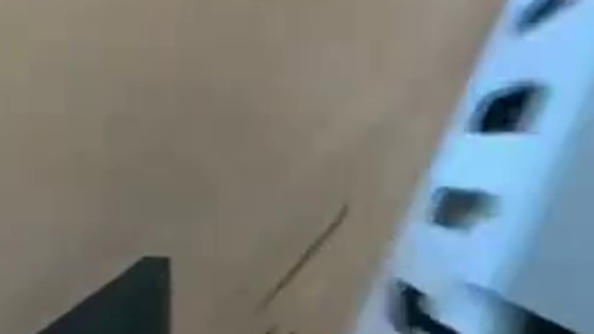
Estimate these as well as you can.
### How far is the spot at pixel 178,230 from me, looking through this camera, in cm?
12.0 centimeters

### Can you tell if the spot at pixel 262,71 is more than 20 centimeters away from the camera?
No

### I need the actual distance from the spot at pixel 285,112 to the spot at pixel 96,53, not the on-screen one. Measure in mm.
33 millimeters

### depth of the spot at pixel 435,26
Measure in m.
0.122 meters

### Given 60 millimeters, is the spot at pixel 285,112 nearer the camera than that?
No

